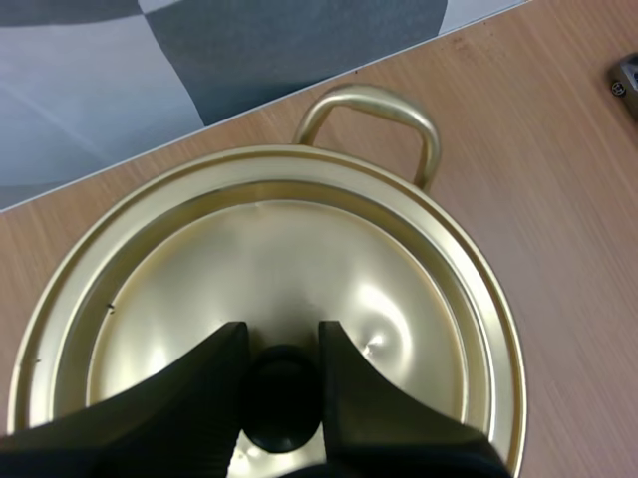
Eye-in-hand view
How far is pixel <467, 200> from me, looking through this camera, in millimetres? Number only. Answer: 228
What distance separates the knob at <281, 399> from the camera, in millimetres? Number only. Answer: 112
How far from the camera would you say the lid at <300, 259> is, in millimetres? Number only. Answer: 146
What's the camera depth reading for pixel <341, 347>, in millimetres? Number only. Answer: 104
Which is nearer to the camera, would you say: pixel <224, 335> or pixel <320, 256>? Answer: pixel <224, 335>
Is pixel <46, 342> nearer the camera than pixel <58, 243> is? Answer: yep
